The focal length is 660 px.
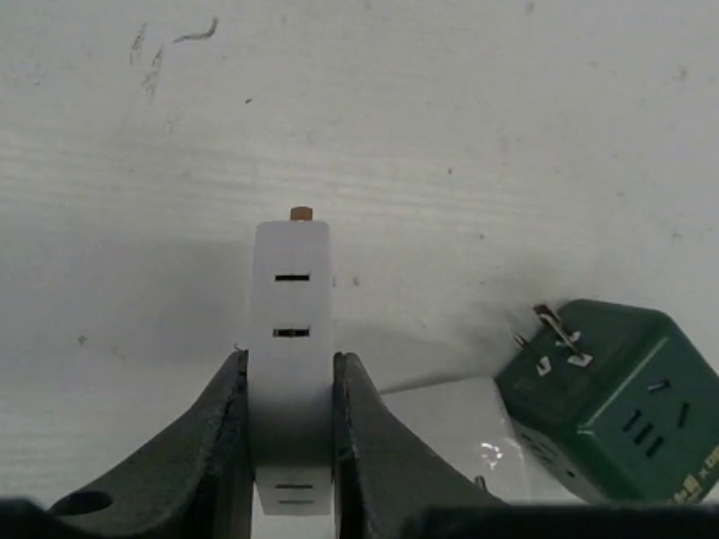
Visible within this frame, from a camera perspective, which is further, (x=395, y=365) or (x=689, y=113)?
(x=689, y=113)

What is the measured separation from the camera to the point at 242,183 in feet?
0.73

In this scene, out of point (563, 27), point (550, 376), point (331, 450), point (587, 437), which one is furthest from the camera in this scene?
point (563, 27)

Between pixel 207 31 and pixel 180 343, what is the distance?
4.19 inches

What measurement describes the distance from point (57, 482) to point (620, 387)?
18.4 cm

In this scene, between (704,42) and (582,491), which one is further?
(704,42)

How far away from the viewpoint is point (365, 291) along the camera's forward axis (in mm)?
239

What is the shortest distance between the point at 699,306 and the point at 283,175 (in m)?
0.19

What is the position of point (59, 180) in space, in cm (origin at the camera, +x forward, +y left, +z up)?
(20.7, 9.7, 2.9)

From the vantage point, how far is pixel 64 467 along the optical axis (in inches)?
8.37

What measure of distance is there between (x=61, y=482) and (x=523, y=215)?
19.0 centimetres

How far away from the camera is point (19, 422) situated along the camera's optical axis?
20.8 cm

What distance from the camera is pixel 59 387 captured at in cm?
21.1

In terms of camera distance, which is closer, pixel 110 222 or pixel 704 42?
pixel 110 222

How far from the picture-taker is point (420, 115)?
0.792 ft

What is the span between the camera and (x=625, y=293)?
0.890 feet

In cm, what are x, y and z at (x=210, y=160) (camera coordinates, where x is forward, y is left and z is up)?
(22.1, 5.1, 3.7)

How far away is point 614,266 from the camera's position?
0.27m

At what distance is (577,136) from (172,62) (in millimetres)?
156

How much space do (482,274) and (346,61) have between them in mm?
94

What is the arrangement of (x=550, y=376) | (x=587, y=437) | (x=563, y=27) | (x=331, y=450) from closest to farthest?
(x=331, y=450) < (x=587, y=437) < (x=550, y=376) < (x=563, y=27)

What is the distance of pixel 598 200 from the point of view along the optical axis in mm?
265

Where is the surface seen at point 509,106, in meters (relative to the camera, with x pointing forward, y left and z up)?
(0.251, -0.057, 0.063)
